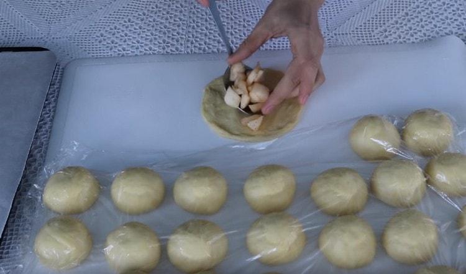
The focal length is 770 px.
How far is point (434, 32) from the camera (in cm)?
92.9
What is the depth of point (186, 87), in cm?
91.2
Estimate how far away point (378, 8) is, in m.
0.956
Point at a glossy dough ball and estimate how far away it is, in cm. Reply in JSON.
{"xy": [276, 238], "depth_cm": 75.3}
